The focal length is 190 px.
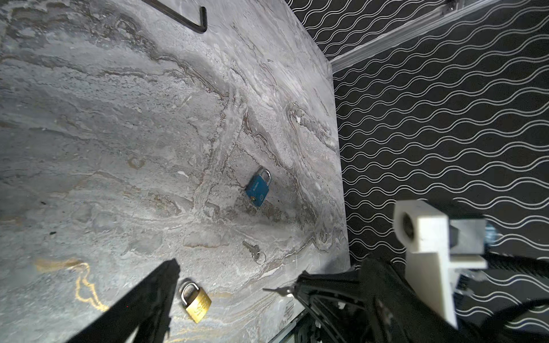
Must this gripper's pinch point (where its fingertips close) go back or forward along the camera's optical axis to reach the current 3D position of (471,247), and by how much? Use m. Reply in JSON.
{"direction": "forward", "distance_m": 0.038}

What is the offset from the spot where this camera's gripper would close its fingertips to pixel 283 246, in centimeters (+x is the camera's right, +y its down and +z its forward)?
(2.8, 10.5, 27.8)

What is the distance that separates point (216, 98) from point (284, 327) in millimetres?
388

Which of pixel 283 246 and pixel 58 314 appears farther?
pixel 283 246

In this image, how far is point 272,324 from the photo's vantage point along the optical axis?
1.045 feet

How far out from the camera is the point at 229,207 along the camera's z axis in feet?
0.929

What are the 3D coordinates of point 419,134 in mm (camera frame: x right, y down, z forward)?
(466, -76, 598)

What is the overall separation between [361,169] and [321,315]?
0.610 m

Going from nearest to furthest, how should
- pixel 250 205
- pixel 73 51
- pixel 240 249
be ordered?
1. pixel 73 51
2. pixel 240 249
3. pixel 250 205

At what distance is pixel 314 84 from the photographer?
0.607 meters

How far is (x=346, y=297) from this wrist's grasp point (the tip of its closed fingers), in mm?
106

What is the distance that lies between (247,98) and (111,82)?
0.654 feet

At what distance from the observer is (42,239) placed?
144 mm

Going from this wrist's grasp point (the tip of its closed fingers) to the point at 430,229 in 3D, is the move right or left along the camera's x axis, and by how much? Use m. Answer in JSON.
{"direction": "right", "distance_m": 0.114}

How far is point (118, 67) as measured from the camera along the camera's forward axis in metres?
0.197

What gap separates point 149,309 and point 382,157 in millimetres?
729

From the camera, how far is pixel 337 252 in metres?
0.561

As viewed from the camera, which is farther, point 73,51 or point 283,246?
point 283,246

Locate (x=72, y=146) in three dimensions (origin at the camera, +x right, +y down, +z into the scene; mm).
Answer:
(-168, -11, 163)

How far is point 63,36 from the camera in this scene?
6.59 inches

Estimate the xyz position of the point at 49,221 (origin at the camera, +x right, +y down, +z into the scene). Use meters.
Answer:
(-0.170, 0.045, 0.148)

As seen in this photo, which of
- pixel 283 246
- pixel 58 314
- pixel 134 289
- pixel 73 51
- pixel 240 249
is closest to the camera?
pixel 134 289

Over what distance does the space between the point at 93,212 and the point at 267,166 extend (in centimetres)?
25.1

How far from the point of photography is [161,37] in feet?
0.776

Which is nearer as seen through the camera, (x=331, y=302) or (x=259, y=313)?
(x=331, y=302)

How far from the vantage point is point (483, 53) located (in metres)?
0.532

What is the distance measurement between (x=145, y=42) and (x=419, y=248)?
0.323 metres
